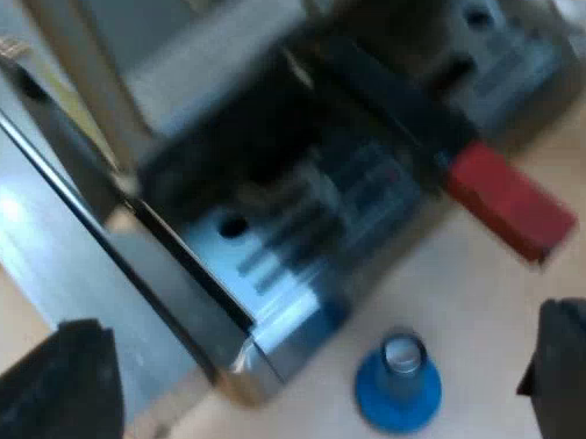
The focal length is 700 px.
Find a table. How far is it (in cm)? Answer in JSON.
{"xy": [476, 300], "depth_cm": 44.7}
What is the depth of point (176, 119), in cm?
23.5
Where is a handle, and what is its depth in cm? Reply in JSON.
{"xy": [429, 138], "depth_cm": 26.9}
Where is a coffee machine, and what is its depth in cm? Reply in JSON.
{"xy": [69, 220], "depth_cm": 43.4}
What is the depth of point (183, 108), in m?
0.235
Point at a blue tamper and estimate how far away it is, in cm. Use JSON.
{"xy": [398, 383], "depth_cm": 36.7}
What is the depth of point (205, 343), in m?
0.391
